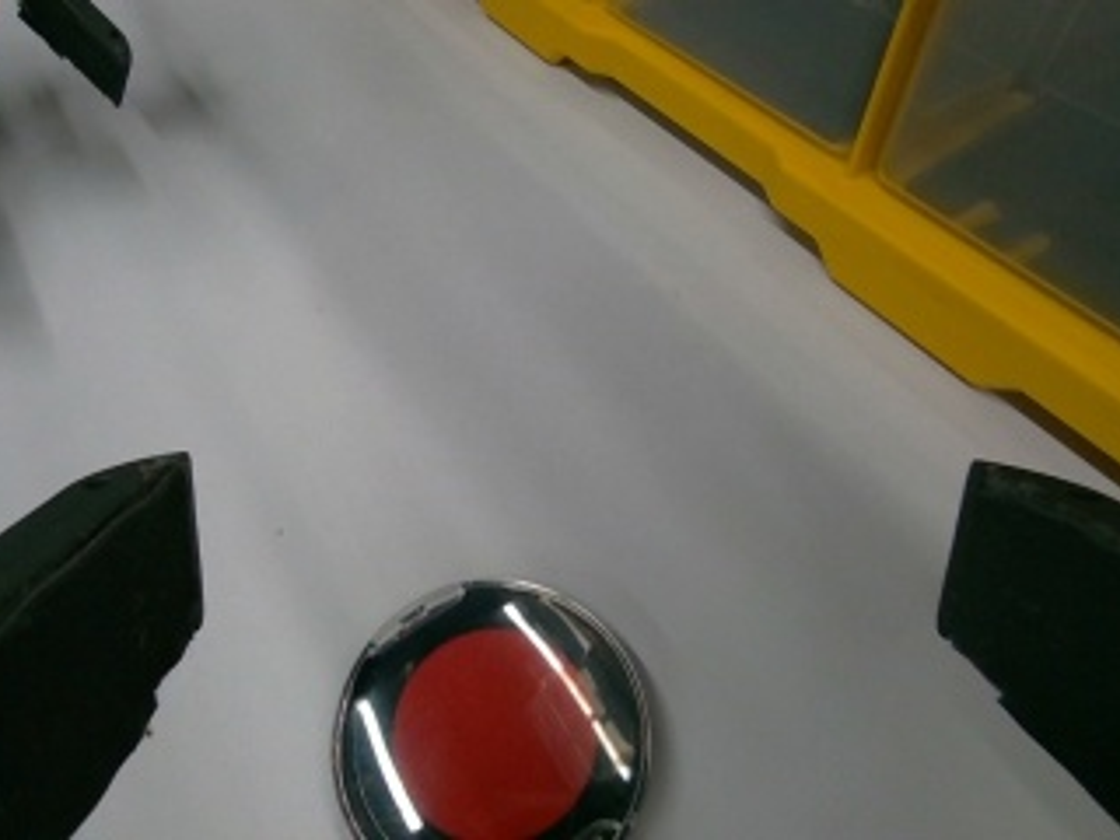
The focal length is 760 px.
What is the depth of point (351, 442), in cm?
20.1
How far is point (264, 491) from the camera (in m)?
0.194
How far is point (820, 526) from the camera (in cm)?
17.5
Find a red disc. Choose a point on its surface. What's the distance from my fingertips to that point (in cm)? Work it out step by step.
Where the fingertips would meet: pixel (552, 464), depth ≈ 11.2 cm
Red disc: pixel (495, 736), depth ≈ 14.9 cm
Ahead = object depth - fingertip depth = 14.9 - 11.2 = 3.7 cm
Right of the fingertips ≈ -0.8 cm
Down from the fingertips ≈ 5.6 cm
Total distance = sqrt(ahead^2 + right^2 + down^2) = sqrt(3.7^2 + (-0.8)^2 + 5.6^2) = 6.8 cm
